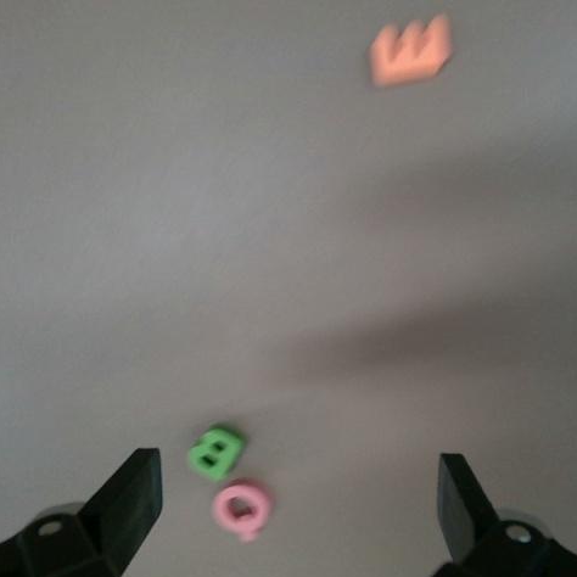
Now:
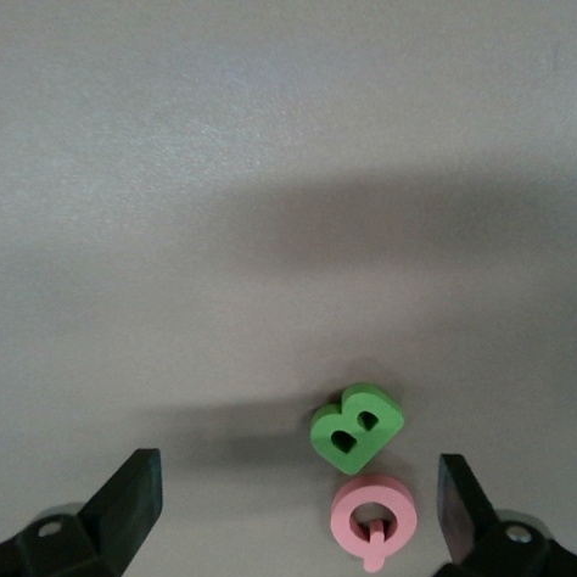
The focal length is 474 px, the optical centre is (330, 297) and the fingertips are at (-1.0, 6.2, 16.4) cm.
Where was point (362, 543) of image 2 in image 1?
[235, 524]
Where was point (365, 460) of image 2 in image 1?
[224, 471]
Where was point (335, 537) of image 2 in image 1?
[215, 521]
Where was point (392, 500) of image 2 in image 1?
[248, 495]
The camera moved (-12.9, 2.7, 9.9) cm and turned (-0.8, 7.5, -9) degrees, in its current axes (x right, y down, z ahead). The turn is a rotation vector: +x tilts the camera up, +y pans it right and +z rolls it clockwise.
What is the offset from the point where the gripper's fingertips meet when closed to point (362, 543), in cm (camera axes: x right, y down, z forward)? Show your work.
Same point in image 1: (235, 524)
Lens distortion: small
Without the rotation = (235, 524) rotated by (0.8, -7.5, 9) degrees = (134, 502)
Disparity in x = 134 - 362 = -228 px
Pixels from centre = 134 - 330 = -196 px
Depth = (focal length · move right - pixels from centre · move ahead) / disparity = (474 · (-12.9) - (-196) · 9.9) / (-228) = (-6114.6 - (-1940.4)) / (-228) = -4174.2 / (-228) = 18.3 cm
Right of the camera = (x - centre x) · depth / focal length = (362 - 330) · 18.3 / 474 = 1.2 cm
Down from the camera = (y - centre y) · depth / focal length = (543 - 297) · 18.3 / 474 = 9.5 cm
Offset = (right, down, depth) - fingertips = (1.2, 9.5, 18.3) - (-1.0, 6.2, 16.4) = (2.2, 3.3, 1.9) cm
Between the fingers? no
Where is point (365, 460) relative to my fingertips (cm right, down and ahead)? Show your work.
Same point in image 1: (224, 471)
Lens distortion: small
Without the rotation = (224, 471) rotated by (0.8, -7.5, 9) degrees = (131, 446)
Disparity in x = 131 - 365 = -234 px
Pixels from centre = 131 - 330 = -199 px
Depth = (focal length · move right - pixels from centre · move ahead) / disparity = (474 · (-12.9) - (-199) · 9.9) / (-234) = (-6114.6 - (-1970.1)) / (-234) = -4144.5 / (-234) = 17.7 cm
Right of the camera = (x - centre x) · depth / focal length = (365 - 330) · 17.7 / 474 = 1.3 cm
Down from the camera = (y - centre y) · depth / focal length = (460 - 297) · 17.7 / 474 = 6.1 cm
Offset = (right, down, depth) - fingertips = (1.3, 6.1, 17.7) - (-1.0, 6.2, 16.4) = (2.3, -0.1, 1.3) cm
Between the fingers? maybe
